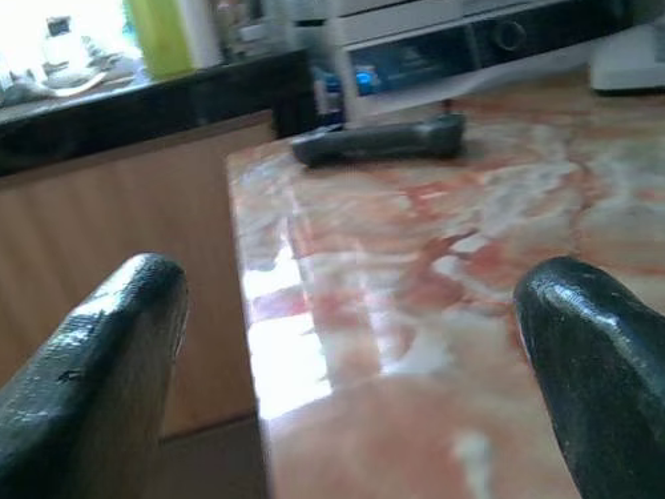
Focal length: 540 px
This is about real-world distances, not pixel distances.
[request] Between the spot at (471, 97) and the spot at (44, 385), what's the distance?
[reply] Straight line: 70.7 centimeters.
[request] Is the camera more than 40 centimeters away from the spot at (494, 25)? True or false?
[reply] true
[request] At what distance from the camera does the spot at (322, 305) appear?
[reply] Around 32.8 centimeters.
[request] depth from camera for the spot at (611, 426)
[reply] 7.2 centimeters.
